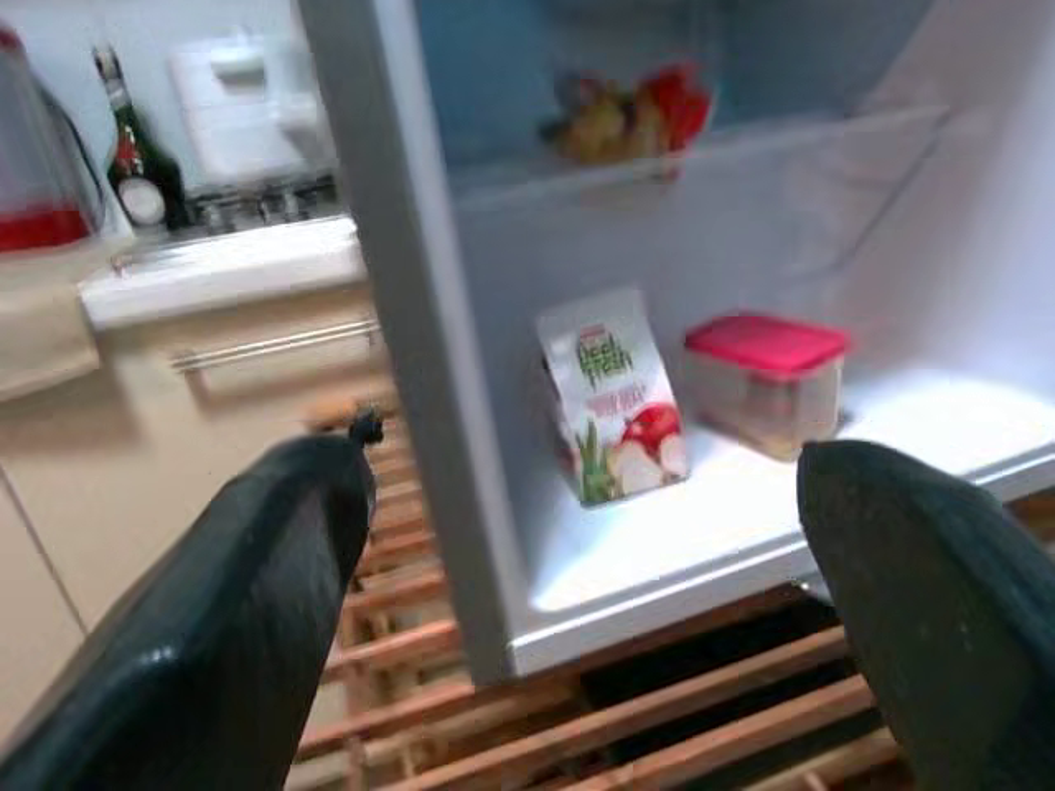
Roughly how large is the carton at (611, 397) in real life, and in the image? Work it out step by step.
Actual span ≈ 12.6 cm
Edges: (582, 298), (640, 494)
Span in the image = √((640 − 582)² + (494 − 298)²) = 204 px
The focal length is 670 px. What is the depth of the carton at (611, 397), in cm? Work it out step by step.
Depth = focal length × actual span ÷ span in the image = 670 × 12.6 ÷ 204 = 41.4 cm
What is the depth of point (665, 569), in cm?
35.8
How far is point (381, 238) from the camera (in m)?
0.25
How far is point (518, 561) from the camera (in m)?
0.33
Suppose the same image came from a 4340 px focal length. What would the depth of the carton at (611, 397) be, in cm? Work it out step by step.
Depth = focal length × actual span ÷ span in the image = 4340 × 12.6 ÷ 204 = 268.1 cm
